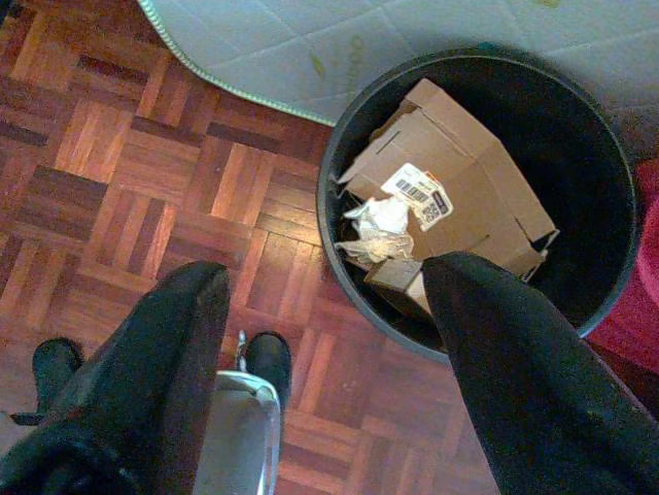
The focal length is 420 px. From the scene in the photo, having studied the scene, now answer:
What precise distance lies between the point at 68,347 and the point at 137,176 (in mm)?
282

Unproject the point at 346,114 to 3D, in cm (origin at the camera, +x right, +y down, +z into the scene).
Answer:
(1.4, -11.3, 36.9)

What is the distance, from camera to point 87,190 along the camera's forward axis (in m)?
0.677

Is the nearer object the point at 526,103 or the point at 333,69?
the point at 526,103

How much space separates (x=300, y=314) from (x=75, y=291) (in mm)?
360

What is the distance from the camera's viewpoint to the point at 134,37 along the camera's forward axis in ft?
2.310

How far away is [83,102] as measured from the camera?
693 millimetres

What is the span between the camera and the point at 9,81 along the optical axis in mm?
701

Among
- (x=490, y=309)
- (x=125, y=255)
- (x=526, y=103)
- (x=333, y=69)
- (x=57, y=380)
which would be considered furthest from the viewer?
(x=125, y=255)

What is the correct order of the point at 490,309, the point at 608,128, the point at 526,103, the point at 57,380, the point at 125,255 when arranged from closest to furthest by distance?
the point at 490,309 → the point at 608,128 → the point at 526,103 → the point at 57,380 → the point at 125,255

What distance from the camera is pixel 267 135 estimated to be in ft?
2.235

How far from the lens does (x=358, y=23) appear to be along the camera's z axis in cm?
41.4

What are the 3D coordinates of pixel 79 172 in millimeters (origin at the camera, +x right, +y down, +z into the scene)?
(-412, -115, 680)

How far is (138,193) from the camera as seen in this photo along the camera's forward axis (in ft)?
2.215

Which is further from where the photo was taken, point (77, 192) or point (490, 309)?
point (77, 192)

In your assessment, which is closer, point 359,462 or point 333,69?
point 333,69

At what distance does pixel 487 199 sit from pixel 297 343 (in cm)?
36.1

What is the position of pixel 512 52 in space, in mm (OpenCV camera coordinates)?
(167, -175, 380)

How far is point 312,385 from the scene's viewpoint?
0.643 m

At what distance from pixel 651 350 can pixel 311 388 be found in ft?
1.471

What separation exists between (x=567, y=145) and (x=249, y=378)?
1.267 ft

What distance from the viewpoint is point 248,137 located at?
0.682 metres

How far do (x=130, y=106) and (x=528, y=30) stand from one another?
60.9 centimetres
